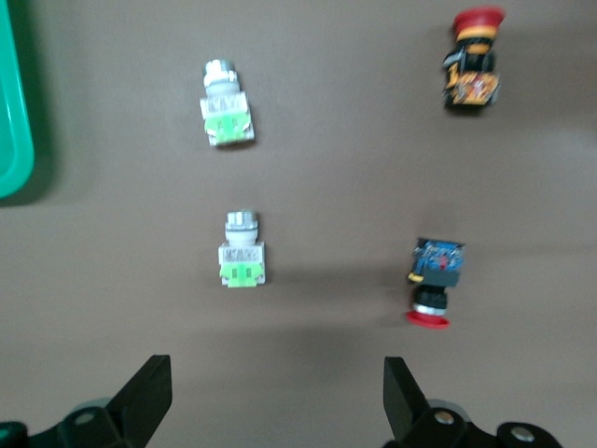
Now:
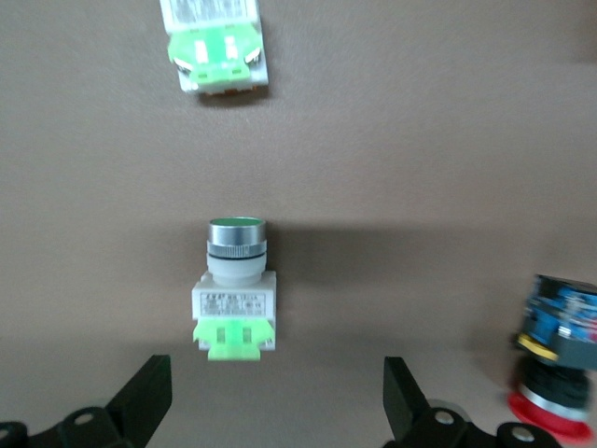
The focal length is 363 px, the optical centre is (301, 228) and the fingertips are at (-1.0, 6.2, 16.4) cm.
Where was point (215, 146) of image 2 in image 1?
[227, 172]
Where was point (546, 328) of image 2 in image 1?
[420, 265]
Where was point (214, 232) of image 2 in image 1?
[228, 218]
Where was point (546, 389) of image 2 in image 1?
[423, 301]
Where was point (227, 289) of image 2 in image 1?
[237, 247]
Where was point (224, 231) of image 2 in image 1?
[234, 216]
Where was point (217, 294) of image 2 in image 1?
[232, 249]
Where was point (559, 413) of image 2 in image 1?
[431, 313]
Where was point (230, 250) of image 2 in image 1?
[238, 226]
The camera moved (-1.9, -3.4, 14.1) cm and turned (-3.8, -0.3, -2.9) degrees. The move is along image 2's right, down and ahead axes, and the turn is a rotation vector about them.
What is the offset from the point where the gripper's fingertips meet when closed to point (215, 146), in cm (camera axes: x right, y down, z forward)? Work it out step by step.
Match in image 1: (227, 172)
Lens distortion: small
Corrected for the turn = (227, 172) rotated by (3.8, 0.3, 2.9) degrees = (232, 143)
Parallax in x = 232 - 215 = 17 px
Pixels from centre = 232 - 301 = -69 px
Depth = (focal length * move right - pixels from centre * move ahead) / parallax = (363 * (-1.9) - (-69) * 14.1) / 17 = (-689.7 - (-972.9)) / 17 = 283.2 / 17 = 16.7 cm
Right of the camera = (x - centre x) * depth / focal length = (215 - 301) * 16.7 / 363 = -4.0 cm
Down from the camera = (y - centre y) * depth / focal length = (146 - 228) * 16.7 / 363 = -3.8 cm
From the fingertips = (right, down, depth) - fingertips = (-4.0, -3.8, 16.7) - (-1.0, 6.2, 16.4) = (-3.0, -10.0, 0.3) cm
Would closing now pinch that exact spot? no
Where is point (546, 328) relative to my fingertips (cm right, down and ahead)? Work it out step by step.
Match in image 1: (420, 265)
Lens distortion: small
Corrected for the turn = (420, 265) rotated by (3.8, 0.3, 2.9) degrees = (420, 247)
Parallax in x = 420 - 546 = -126 px
Pixels from centre = 420 - 301 = 119 px
Depth = (focal length * move right - pixels from centre * move ahead) / parallax = (363 * (-1.9) - 119 * 14.1) / (-126) = (-689.7 - 1677.9) / (-126) = -2367.6 / (-126) = 18.8 cm
Right of the camera = (x - centre x) * depth / focal length = (546 - 301) * 18.8 / 363 = 12.7 cm
Down from the camera = (y - centre y) * depth / focal length = (328 - 228) * 18.8 / 363 = 5.2 cm
From the fingertips = (right, down, depth) - fingertips = (12.7, 5.2, 18.8) - (-1.0, 6.2, 16.4) = (13.7, -1.0, 2.4) cm
Would closing now pinch that exact spot? no
